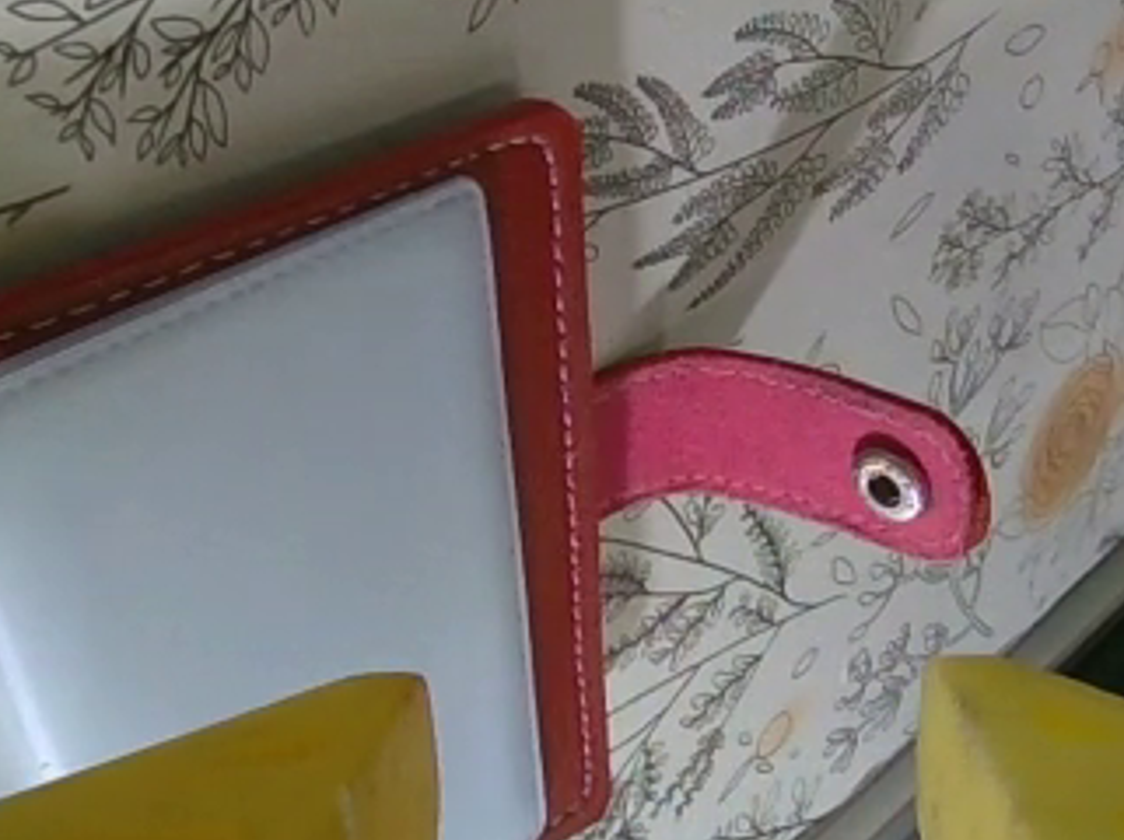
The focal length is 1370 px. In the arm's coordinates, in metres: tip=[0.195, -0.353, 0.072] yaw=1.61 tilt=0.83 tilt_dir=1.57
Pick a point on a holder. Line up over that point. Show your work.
Holder: pixel (222, 477)
Spot straight below the gripper: (286, 458)
Offset right in the image ≈ -0.006 m
Offset up in the image ≈ 0.001 m
Image right, in the arm's axes = (cos(yaw), sin(yaw)) = (cos(1.61), sin(1.61)) = (-0.039, 0.999)
Image up, in the arm's axes = (-sin(yaw), cos(yaw)) = (-0.999, -0.039)
Move = offset right × image right + offset up × image up = -0.006 × (-0.039, 0.999) + 0.001 × (-0.999, -0.039) = (-0.001, -0.006) m
Goal = tip + move = (0.195, -0.353) + (-0.001, -0.006) = (0.194, -0.359) m
Length of the move = √((-0.001)² + (-0.006)²) = 0.006 m
Lined up before the move (within 0.02 m)? 0.006 < 0.02, so yes
